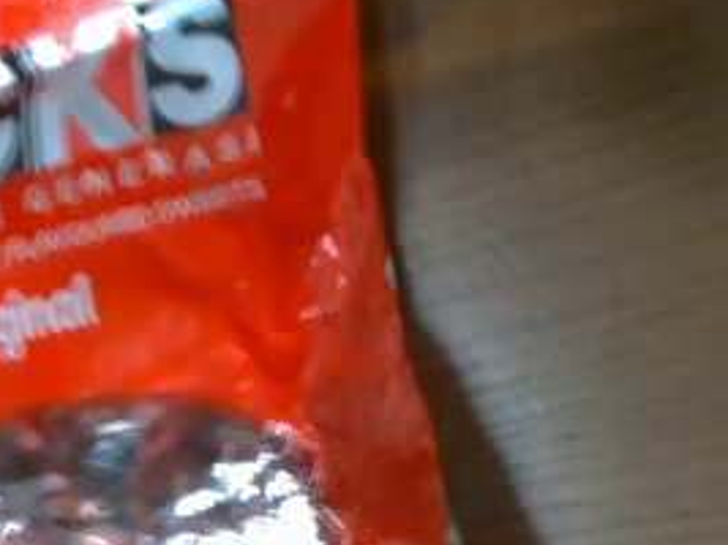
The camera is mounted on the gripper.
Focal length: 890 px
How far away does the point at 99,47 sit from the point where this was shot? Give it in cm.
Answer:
12.8 cm
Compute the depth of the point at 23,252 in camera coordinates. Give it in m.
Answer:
0.128 m
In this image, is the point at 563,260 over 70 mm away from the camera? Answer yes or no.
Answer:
Yes
